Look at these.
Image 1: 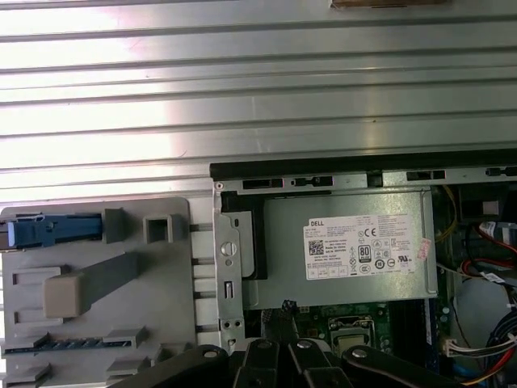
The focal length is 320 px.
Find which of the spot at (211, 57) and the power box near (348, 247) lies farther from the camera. the spot at (211, 57)
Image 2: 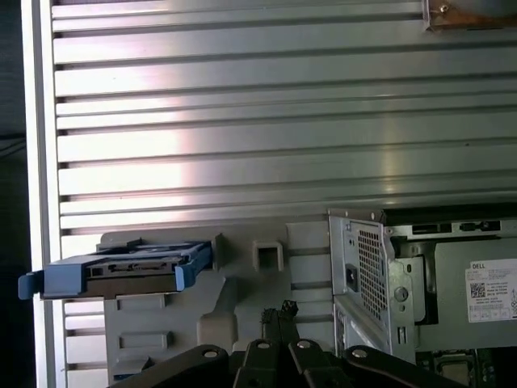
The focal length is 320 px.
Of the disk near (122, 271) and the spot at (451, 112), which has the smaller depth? the disk near (122, 271)
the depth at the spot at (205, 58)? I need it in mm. ~382mm
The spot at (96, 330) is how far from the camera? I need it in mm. ~374mm
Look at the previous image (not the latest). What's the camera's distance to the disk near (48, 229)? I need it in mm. ~246mm
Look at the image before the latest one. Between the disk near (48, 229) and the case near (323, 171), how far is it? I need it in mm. ~214mm
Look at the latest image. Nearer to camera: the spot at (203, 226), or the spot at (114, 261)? the spot at (114, 261)
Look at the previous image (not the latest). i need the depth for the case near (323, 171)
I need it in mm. ~212mm
